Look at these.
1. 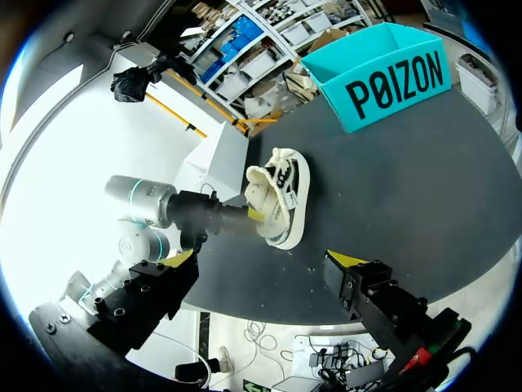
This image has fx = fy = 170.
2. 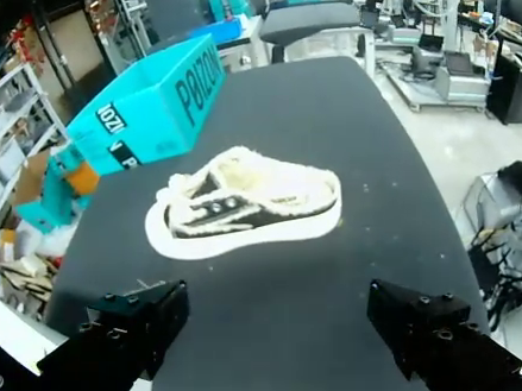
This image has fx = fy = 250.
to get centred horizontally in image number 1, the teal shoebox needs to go left.
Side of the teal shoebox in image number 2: left.
